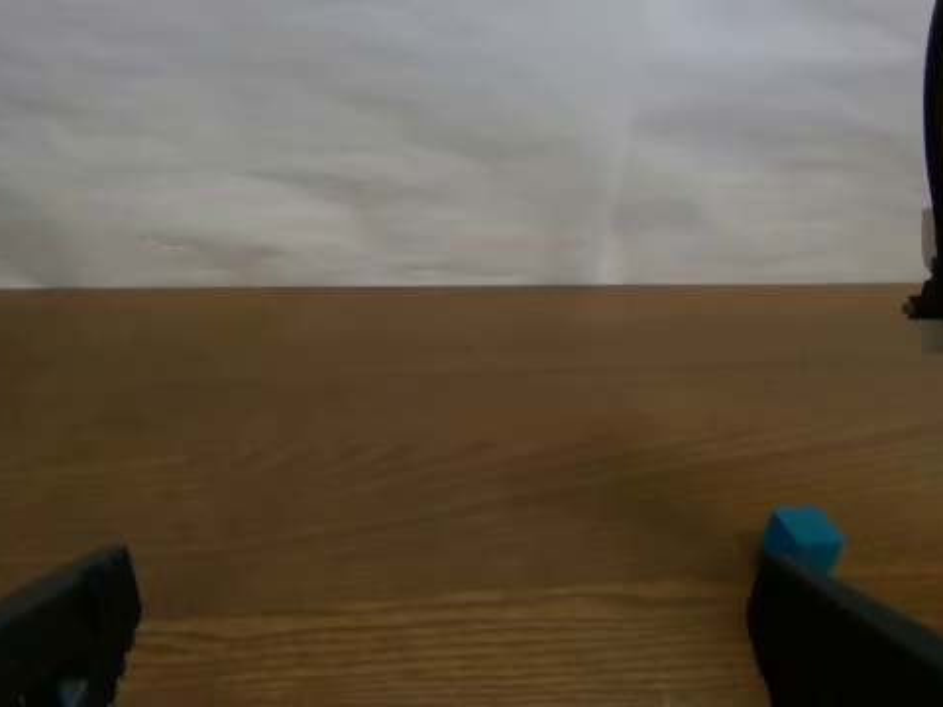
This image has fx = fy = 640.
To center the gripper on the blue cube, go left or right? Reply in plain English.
The blue cube? right.

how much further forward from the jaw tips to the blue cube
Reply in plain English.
The blue cube is 7.5in ahead.

